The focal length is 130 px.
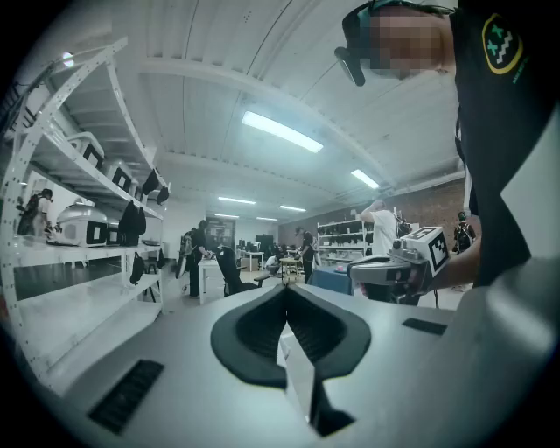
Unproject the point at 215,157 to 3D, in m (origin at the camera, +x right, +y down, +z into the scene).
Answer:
(-1.386, -1.349, 2.448)

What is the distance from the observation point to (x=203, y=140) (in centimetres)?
190.8

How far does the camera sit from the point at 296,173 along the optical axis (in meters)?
3.186

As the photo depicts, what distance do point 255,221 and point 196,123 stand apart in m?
3.890

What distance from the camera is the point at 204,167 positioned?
2.536 m

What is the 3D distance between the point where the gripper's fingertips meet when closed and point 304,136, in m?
1.901

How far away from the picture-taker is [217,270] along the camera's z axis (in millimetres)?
4295

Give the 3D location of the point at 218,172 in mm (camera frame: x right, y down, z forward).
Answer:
(-1551, -1207, 2943)

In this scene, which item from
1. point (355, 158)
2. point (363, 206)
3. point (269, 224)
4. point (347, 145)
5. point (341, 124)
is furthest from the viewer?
point (269, 224)

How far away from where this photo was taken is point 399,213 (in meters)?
3.089

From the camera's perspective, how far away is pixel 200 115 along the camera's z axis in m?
1.414

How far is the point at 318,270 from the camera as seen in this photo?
63.91 inches

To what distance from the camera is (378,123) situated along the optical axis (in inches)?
57.88

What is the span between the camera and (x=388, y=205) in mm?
3394

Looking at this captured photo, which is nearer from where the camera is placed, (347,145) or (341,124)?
(341,124)

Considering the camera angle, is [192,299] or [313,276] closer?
[313,276]

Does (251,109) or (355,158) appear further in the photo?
(355,158)

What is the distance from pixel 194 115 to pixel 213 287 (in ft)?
11.245

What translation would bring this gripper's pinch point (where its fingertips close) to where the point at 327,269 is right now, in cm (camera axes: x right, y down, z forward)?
(58.7, 56.9, 149.6)

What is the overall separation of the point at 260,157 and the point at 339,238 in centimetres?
360.4

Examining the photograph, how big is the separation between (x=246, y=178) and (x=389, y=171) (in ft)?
12.199

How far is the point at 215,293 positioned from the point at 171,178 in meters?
3.243

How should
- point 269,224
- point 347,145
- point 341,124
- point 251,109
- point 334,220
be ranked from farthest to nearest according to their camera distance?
point 269,224 → point 334,220 → point 347,145 → point 341,124 → point 251,109

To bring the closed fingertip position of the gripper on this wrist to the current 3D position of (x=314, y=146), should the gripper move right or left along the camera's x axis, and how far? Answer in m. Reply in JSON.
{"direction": "right", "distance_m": 0.470}

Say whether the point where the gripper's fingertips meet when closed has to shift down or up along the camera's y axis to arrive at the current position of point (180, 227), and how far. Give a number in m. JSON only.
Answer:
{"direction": "down", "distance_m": 0.168}

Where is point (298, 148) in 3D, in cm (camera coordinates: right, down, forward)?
(31.6, -137.3, 225.9)

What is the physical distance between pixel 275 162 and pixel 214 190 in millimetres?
2390
